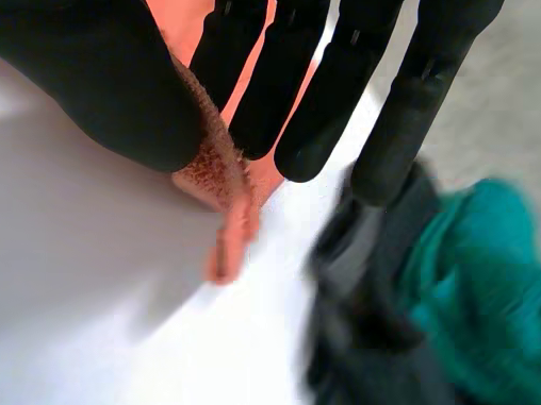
Does the camera see point (307, 196) from a shorter distance than point (519, 363)? Answer yes or no. Answer: no
Give the depth of point (49, 208) relative to the camera. Report lengths in meters. Answer: 0.146
How far is point (460, 373) to point (292, 344), in meters? Answer: 0.079
Estimate the camera's range to point (329, 339). Report lengths in meters. Answer: 0.215
